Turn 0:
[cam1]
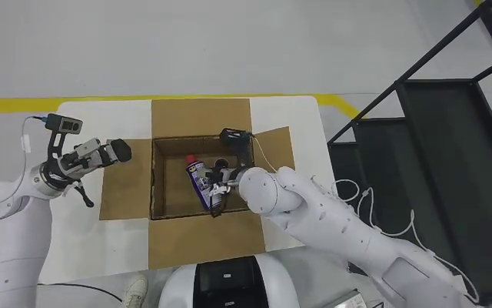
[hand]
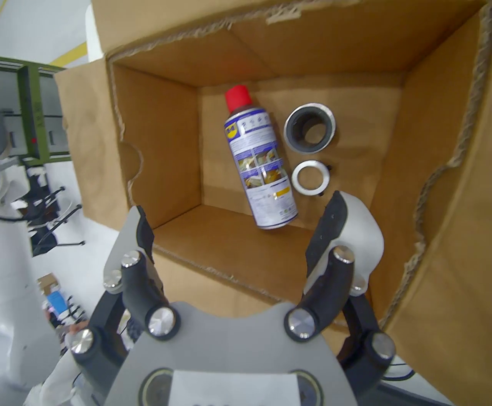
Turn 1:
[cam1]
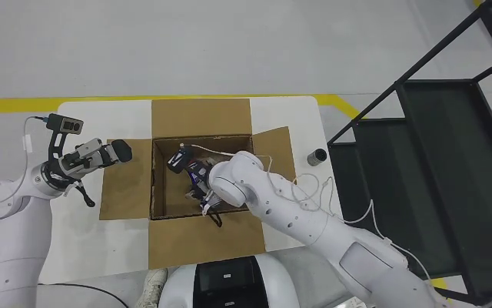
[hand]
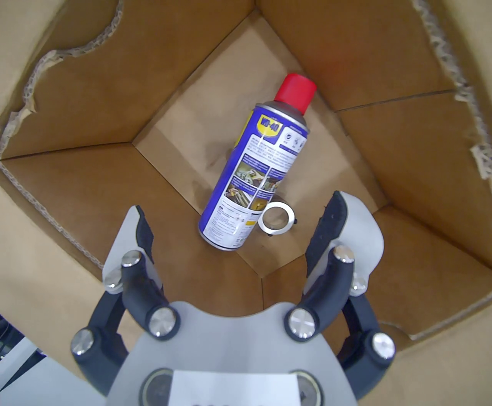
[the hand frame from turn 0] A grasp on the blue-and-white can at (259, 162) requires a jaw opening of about six centimetres.
